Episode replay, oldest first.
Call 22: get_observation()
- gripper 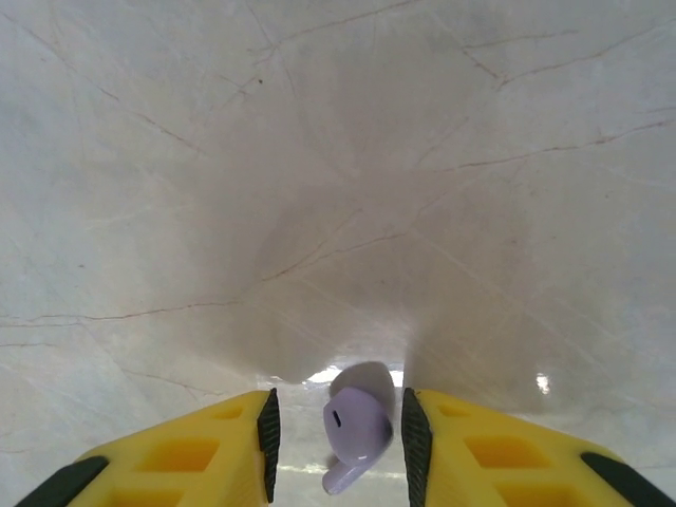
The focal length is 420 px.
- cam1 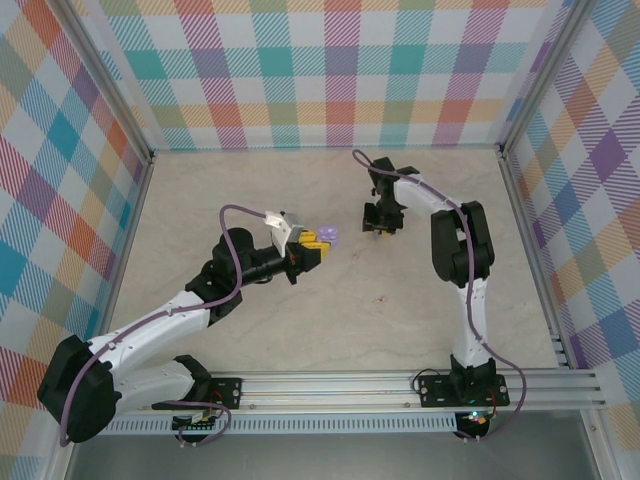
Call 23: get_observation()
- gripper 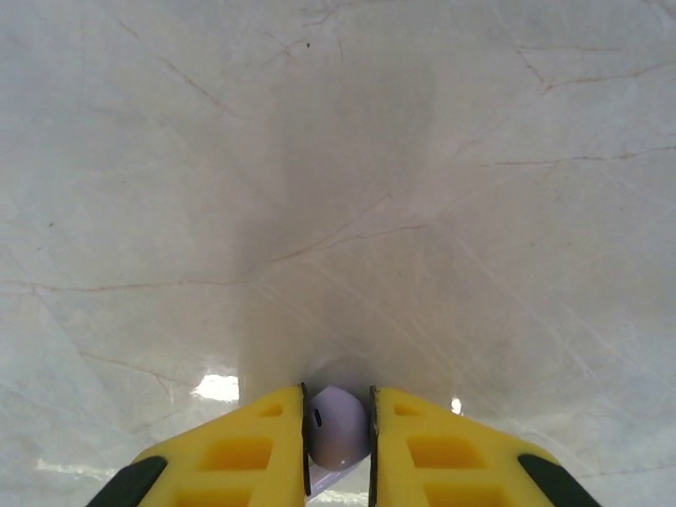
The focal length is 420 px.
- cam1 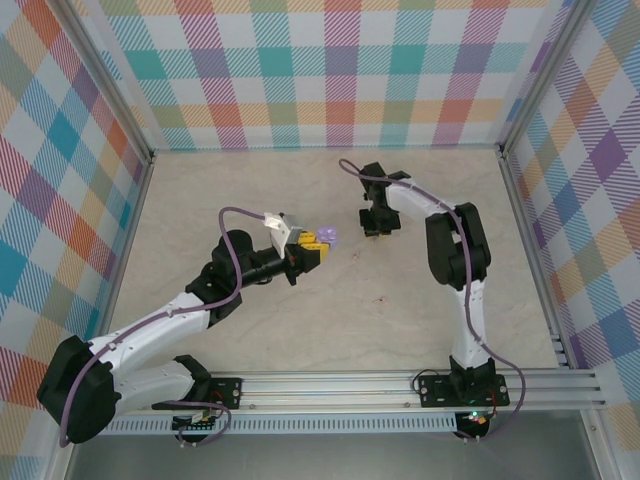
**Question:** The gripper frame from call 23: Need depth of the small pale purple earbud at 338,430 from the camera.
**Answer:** approximately 8.5 cm

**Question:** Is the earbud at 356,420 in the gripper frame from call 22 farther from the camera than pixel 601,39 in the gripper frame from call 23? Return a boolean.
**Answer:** true

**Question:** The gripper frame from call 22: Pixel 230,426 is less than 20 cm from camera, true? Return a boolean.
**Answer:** true

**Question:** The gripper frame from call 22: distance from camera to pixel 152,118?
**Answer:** approximately 8.2 cm

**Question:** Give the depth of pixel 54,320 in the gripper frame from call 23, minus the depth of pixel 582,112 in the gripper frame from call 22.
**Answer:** 2.1 cm

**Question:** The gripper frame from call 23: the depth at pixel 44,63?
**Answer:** approximately 7.4 cm

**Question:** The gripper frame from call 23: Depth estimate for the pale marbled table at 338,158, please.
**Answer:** approximately 7.8 cm

